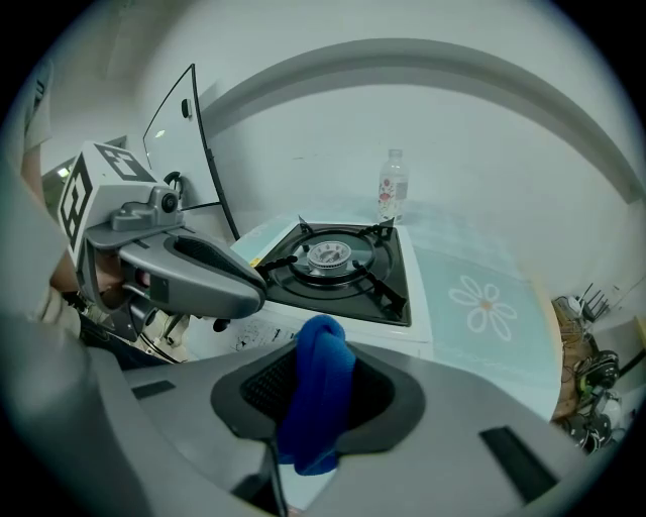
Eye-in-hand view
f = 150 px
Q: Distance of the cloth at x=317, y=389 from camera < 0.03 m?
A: No
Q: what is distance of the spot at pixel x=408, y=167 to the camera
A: 0.609 m
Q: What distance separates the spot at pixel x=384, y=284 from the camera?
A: 0.141 m
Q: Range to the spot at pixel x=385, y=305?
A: 0.145 m
